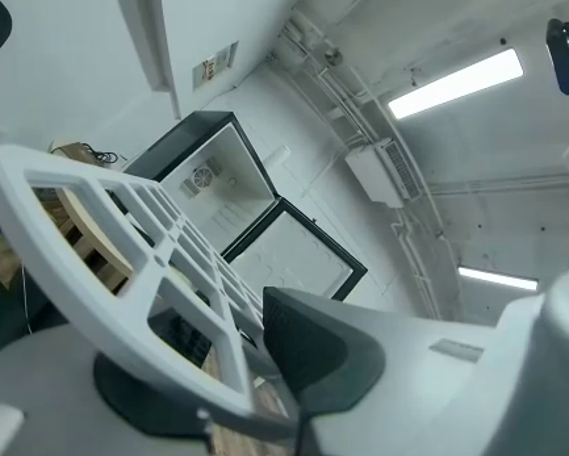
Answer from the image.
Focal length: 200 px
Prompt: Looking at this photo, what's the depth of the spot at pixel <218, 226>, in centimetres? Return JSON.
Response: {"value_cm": 79.9}

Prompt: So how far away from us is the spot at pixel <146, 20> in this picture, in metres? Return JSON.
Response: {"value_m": 0.514}

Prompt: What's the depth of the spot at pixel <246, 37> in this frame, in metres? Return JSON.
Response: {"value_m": 1.259}

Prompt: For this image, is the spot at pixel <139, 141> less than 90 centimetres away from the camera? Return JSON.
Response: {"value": false}

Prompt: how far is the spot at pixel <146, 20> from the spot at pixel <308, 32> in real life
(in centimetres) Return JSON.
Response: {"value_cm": 170.6}

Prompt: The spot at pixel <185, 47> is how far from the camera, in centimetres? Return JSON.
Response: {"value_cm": 83.5}

